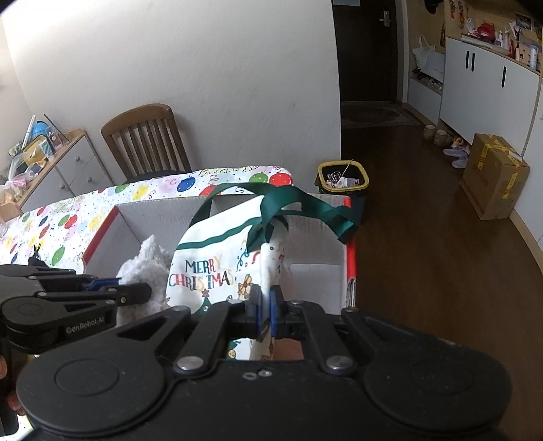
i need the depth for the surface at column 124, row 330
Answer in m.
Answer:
0.068
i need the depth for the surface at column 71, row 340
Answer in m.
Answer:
0.104
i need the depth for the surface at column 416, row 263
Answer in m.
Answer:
1.084
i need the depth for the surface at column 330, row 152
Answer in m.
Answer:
1.218
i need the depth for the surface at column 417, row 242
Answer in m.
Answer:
1.162
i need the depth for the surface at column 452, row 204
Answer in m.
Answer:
1.283
